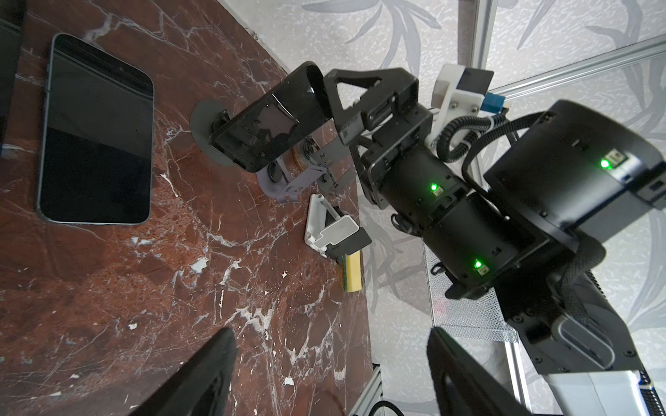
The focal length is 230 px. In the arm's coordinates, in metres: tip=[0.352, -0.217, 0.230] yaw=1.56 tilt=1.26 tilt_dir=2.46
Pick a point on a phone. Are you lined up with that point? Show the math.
Phone: pixel (95, 168)
Where the gripper would land, going straight down: (85, 327)
Error right in the image ≈ -0.029 m, after correcting for the viewing angle (in raw pixels, the point is right of the landing spot)
Error up in the image ≈ 0.119 m
Image right, in the arm's axes = (cos(yaw), sin(yaw)) = (cos(1.56), sin(1.56)) = (0.011, 1.000)
Image up, in the arm's axes = (-sin(yaw), cos(yaw)) = (-1.000, 0.011)
Move = error right · image right + error up · image up = -0.029 · (0.011, 1.000) + 0.119 · (-1.000, 0.011) = (-0.119, -0.028) m
Goal = tip + move = (0.352, -0.217) + (-0.119, -0.028) = (0.233, -0.245) m
Distance to move = √((-0.119)² + (-0.028)²) = 0.122 m
Lined up (within 0.02 m)? 0.122 ≥ 0.02, so no
